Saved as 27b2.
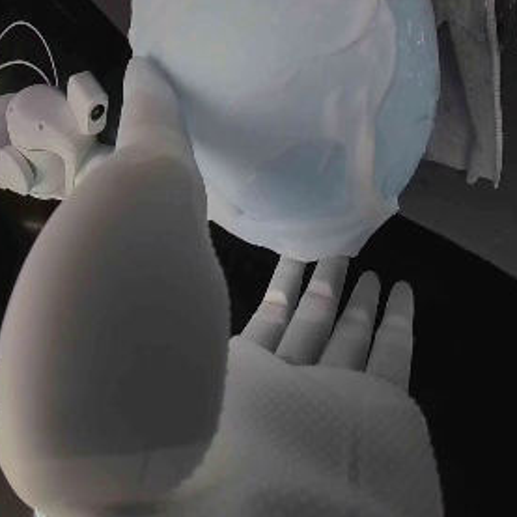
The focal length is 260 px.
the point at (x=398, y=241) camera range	0.33 m
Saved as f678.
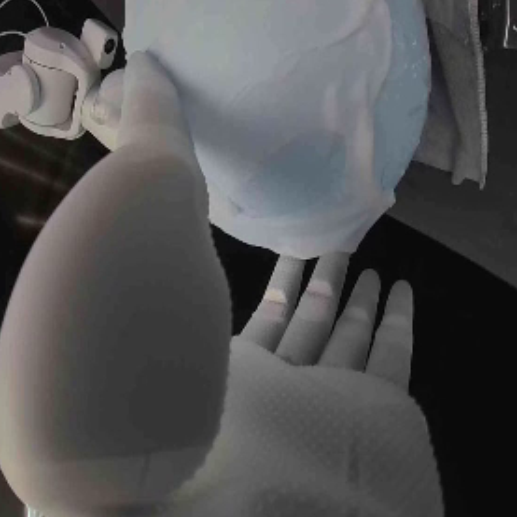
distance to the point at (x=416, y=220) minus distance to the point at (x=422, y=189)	0.04 m
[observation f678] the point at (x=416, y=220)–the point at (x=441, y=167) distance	0.10 m
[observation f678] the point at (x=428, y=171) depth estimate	0.22 m
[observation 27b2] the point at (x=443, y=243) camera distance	0.28 m
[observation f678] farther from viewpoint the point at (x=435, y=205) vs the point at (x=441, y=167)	The point at (x=435, y=205)
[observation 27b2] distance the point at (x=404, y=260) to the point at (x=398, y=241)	0.02 m
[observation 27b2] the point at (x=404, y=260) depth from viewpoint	0.32 m
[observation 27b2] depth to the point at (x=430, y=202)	0.26 m
